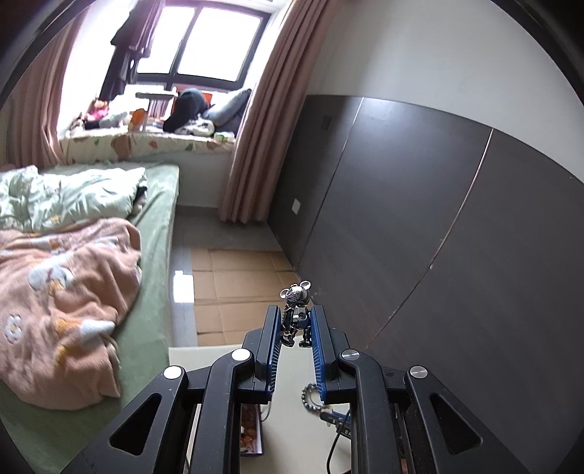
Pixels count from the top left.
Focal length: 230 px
Prompt: Find a dark panel wall. Give the pixel, then the depth in cm.
Response: <438, 219>, 66.2 cm

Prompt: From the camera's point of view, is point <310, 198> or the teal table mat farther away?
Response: This image doesn't seem to have a teal table mat in it.

